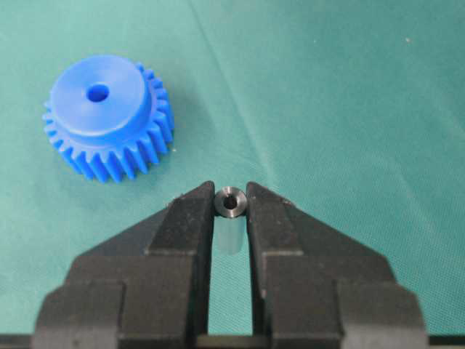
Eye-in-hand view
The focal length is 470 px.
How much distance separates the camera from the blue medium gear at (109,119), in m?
around 0.277 m

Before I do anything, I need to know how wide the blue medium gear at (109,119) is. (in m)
around 0.077 m

